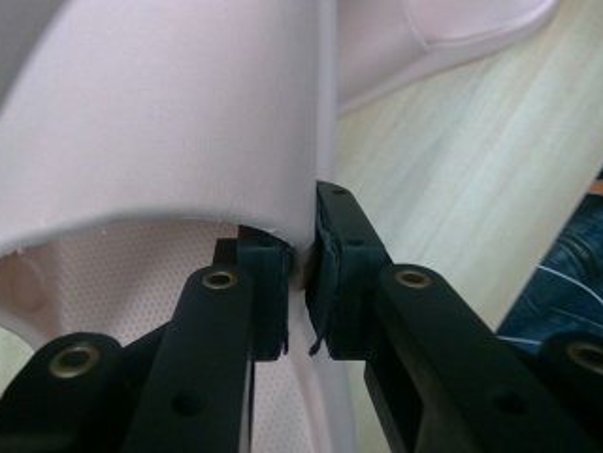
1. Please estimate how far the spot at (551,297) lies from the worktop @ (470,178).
approximately 114 mm
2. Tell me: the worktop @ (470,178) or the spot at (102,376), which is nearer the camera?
the spot at (102,376)
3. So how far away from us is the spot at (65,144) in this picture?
approximately 84 mm
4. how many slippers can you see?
two
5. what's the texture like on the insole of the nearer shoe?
small raised dots
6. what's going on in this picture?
a black gripper is pinching the edge of a pale pink slipper on a light wooden surface, with another slipper next to it.
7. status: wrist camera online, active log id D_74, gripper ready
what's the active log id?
D_74
